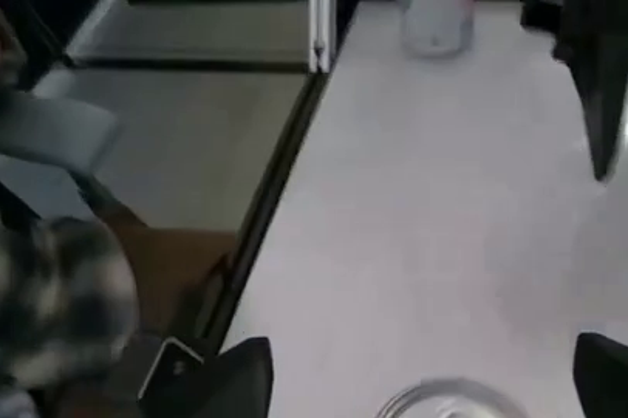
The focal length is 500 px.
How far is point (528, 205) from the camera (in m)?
0.350
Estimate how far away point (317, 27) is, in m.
0.456
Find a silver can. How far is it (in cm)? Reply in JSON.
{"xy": [450, 39], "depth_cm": 44.5}
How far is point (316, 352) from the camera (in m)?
0.318
